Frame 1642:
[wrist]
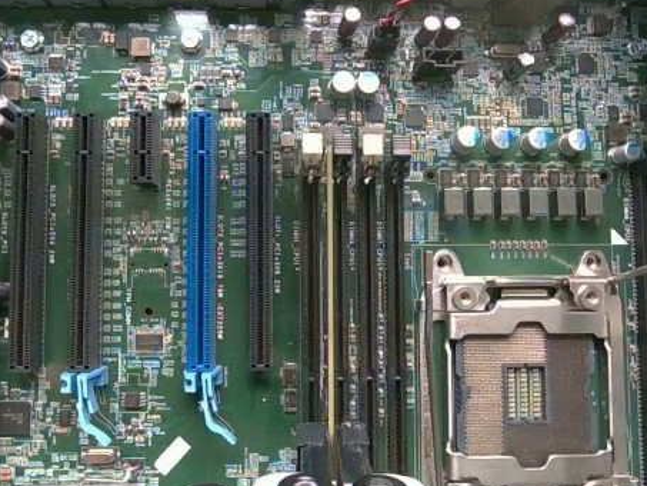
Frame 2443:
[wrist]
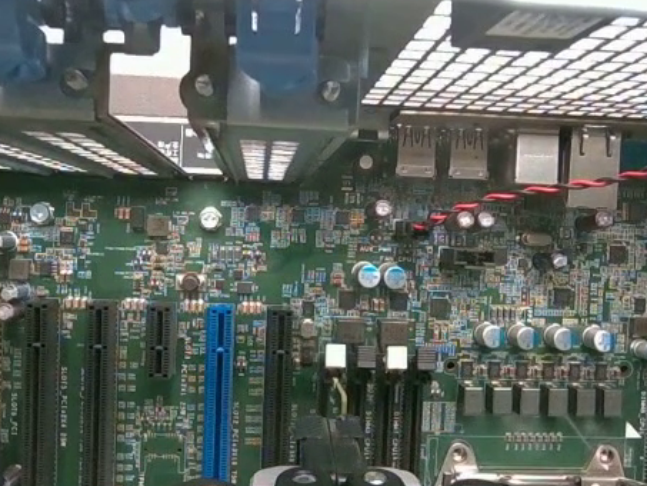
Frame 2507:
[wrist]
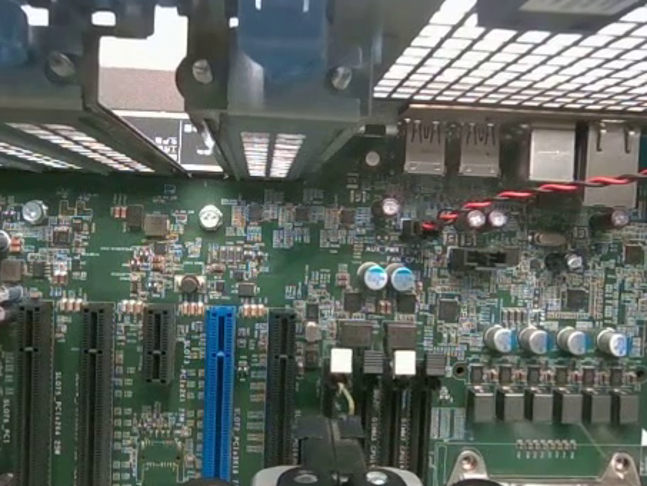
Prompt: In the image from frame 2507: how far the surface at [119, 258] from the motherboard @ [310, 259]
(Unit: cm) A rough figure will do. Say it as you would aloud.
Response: seven centimetres

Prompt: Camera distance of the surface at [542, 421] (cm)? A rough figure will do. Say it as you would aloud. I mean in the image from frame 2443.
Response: twenty-one centimetres

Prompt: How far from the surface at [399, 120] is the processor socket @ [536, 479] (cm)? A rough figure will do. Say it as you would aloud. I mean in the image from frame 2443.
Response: fourteen centimetres

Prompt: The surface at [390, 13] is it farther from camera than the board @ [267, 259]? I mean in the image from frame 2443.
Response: no

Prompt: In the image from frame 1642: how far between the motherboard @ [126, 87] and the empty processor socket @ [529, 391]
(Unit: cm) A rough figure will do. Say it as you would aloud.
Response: eighteen centimetres

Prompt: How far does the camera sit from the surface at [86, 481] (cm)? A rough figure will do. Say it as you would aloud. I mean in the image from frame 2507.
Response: eighteen centimetres

